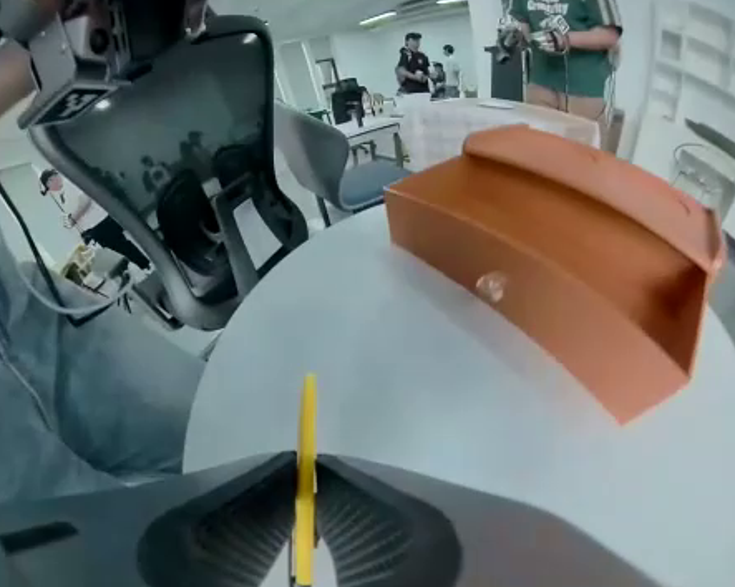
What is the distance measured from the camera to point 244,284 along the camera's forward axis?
1.863ft

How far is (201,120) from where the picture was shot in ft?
1.34

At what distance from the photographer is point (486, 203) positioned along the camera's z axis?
26.2 centimetres

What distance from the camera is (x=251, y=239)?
0.54 metres

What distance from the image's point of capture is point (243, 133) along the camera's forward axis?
0.50 meters

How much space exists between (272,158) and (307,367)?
2.081 feet

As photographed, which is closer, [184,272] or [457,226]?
[457,226]

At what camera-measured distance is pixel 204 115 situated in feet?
1.34

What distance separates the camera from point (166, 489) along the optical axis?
4.4 centimetres

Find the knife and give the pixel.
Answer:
(307, 408)

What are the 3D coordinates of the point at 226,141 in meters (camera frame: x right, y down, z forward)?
(-0.298, -0.356, 0.477)

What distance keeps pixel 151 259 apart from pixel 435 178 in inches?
21.19

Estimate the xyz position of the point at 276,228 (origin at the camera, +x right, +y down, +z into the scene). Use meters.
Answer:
(-0.233, -0.178, 0.628)

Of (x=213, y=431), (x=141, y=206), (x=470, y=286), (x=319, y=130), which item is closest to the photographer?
(x=213, y=431)

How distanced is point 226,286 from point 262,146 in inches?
14.41

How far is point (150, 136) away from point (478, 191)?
1.791 ft

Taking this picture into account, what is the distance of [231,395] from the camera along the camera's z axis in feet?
0.51
